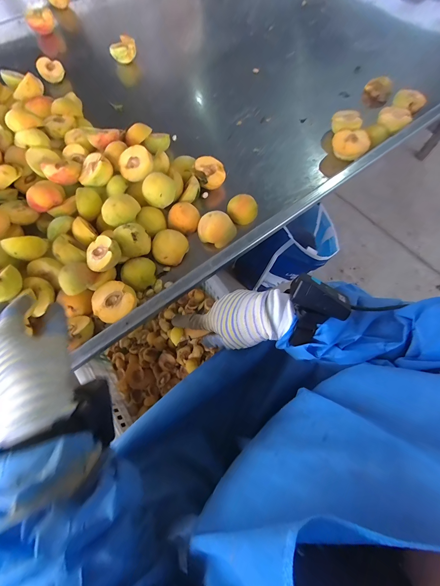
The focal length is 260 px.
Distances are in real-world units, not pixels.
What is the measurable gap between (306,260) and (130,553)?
570 millimetres

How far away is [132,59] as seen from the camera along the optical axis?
65.0cm

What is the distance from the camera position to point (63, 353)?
27.9 centimetres

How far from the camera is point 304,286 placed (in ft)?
0.977

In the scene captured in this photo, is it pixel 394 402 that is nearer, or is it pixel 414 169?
pixel 394 402

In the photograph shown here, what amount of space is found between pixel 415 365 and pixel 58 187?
23.54 inches

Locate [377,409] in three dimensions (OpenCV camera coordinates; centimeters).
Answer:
(14.2, 10.5, 23.5)

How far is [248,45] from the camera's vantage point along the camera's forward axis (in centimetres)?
74.0

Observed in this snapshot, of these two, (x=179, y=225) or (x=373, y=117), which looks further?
(x=373, y=117)

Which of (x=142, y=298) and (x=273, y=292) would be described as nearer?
(x=273, y=292)

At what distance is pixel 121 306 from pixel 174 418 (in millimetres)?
186

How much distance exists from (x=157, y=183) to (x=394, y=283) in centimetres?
79.5

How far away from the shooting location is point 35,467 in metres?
0.221

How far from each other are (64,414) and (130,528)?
12.2cm

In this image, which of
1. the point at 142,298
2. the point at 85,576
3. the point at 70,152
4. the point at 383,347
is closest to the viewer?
the point at 85,576

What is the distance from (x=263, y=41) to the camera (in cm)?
70.6

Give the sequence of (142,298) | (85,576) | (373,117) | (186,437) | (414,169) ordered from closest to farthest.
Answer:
1. (85,576)
2. (186,437)
3. (142,298)
4. (373,117)
5. (414,169)

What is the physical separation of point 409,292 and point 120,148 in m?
0.904

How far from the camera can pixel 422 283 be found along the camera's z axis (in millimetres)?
833

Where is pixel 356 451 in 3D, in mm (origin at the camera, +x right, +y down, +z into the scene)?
(108, 125, 204)

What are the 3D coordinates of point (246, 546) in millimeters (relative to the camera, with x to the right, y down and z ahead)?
(16, 157, 161)

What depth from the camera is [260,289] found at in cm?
82.6

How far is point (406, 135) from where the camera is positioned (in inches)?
20.90
